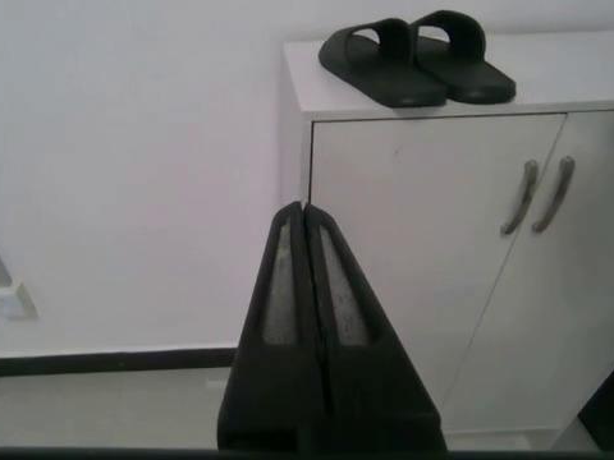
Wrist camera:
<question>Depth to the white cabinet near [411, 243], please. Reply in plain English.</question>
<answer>Approximately 50 cm.</answer>
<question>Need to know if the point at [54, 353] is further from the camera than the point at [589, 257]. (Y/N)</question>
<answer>Y</answer>
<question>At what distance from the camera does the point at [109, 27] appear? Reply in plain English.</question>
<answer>57 cm or so.</answer>
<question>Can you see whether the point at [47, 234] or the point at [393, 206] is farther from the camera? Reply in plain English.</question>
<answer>The point at [47, 234] is more distant.</answer>
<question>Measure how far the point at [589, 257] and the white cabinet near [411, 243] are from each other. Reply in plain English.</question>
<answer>That's roughly 25 cm.</answer>
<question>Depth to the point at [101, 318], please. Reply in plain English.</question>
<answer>Somewhere near 87 cm.</answer>
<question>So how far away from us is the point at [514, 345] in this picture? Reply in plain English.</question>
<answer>The camera is 65 cm from the point at [514, 345].</answer>
